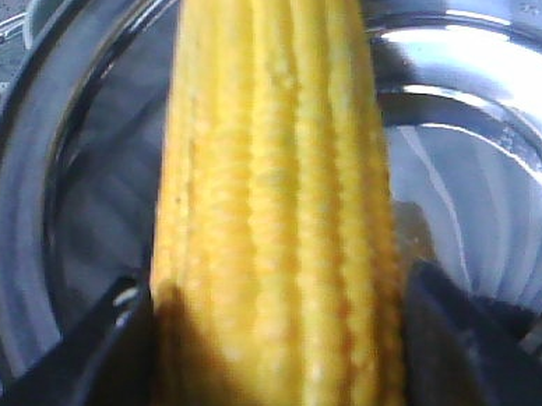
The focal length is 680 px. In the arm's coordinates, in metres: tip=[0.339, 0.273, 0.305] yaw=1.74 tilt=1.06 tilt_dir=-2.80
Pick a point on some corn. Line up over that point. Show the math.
Corn: at (275, 276)
Where the gripper would land: (277, 316)
Offset right in the picture ≈ 0.005 m
Offset up in the picture ≈ -0.003 m
Picture right, in the arm's axes = (cos(yaw), sin(yaw)) = (cos(1.74), sin(1.74)) = (-0.168, 0.986)
Picture up, in the arm's axes = (-sin(yaw), cos(yaw)) = (-0.986, -0.168)
Move = offset right × picture right + offset up × picture up = 0.005 × (-0.168, 0.986) + (-0.003) × (-0.986, -0.168) = (0.002, 0.005) m
New position = tip + move = (0.339, 0.273) + (0.002, 0.005) = (0.341, 0.278) m
Distance to move = √(0.002² + 0.005²) = 0.005 m
Already lined up (within 0.02 m)? 0.005 < 0.02, so yes
